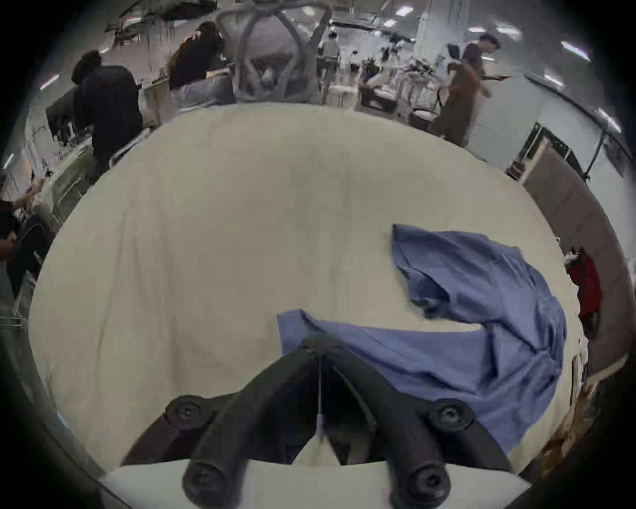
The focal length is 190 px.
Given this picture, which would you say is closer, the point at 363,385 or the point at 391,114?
the point at 363,385

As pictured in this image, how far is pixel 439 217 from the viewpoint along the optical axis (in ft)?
0.951

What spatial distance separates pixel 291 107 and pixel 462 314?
2.670ft

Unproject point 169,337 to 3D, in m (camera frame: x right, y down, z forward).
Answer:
(-0.158, 0.087, 0.147)

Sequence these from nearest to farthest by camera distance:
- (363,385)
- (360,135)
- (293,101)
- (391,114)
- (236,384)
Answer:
1. (363,385)
2. (236,384)
3. (360,135)
4. (293,101)
5. (391,114)

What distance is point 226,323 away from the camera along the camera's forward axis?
16.6 centimetres

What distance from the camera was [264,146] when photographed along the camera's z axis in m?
0.366

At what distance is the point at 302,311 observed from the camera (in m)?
0.178

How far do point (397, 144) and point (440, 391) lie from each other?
1.878 ft

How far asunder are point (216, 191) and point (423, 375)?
37.4 cm

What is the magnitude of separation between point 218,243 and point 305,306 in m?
0.135

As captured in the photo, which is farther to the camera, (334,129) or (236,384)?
(334,129)

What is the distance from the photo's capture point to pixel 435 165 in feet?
1.370

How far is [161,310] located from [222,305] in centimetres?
8.1

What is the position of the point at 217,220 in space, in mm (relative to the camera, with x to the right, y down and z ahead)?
(-141, -49, 238)

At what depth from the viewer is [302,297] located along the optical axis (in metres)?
0.191

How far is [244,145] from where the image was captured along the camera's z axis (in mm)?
369

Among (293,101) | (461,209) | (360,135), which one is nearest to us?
(461,209)

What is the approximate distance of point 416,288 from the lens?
20.8cm

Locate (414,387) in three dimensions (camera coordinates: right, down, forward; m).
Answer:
(0.089, 0.124, 0.133)

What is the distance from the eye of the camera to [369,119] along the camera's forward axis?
57.5 centimetres

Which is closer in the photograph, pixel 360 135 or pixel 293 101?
pixel 360 135

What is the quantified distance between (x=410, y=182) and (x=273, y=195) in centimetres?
27.0
